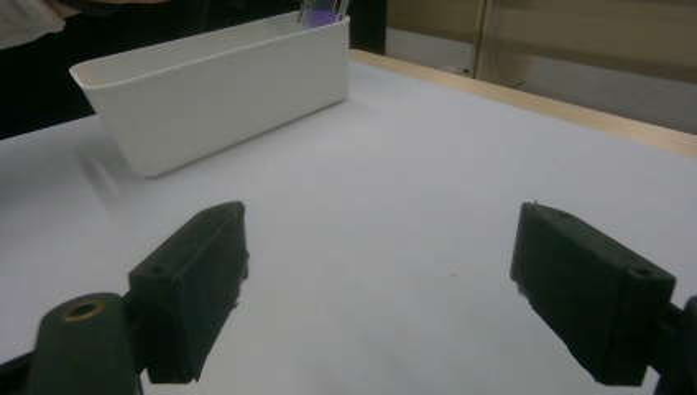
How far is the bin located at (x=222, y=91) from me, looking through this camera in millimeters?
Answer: Approx. 333mm
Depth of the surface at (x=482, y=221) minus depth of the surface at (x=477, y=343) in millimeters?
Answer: Approx. 72mm
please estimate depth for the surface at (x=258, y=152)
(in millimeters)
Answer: Approx. 358mm
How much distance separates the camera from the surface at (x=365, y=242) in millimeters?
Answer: Approx. 257mm
